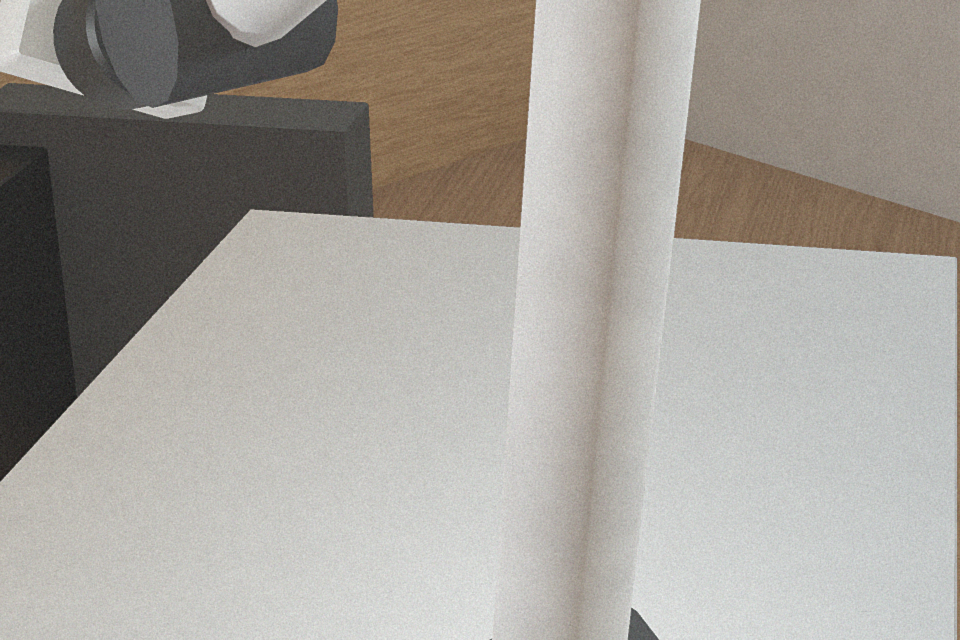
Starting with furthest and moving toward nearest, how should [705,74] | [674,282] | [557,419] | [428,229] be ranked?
[705,74] > [428,229] > [674,282] > [557,419]

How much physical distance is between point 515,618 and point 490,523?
1.837ft

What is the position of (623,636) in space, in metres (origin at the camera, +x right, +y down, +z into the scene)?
(0.056, 0.122, 0.734)

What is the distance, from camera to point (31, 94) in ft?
9.69

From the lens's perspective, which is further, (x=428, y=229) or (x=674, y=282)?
(x=428, y=229)

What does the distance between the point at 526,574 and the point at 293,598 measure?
20.41 inches

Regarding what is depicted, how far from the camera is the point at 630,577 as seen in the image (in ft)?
2.36

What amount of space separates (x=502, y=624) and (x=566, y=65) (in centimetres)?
23.6

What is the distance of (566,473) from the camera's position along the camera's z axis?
0.68 metres

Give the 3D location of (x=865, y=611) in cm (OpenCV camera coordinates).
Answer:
(23.9, 18.1, 117.8)

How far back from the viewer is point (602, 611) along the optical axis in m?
0.71

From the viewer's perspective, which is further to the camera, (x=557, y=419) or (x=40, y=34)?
(x=40, y=34)

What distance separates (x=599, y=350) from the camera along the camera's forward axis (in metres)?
0.66

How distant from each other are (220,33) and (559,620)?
0.866 ft

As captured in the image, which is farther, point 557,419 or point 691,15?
point 557,419

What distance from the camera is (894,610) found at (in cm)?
117.8

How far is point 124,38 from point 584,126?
246 mm

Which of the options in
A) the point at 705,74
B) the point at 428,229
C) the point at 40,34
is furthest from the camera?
the point at 705,74

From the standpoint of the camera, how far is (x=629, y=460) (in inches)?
26.98

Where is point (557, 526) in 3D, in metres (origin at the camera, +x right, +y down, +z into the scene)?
(0.028, 0.075, 0.692)

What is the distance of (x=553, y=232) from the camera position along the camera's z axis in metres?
0.64

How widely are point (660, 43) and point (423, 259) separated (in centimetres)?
110.8

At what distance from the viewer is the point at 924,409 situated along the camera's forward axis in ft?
4.67
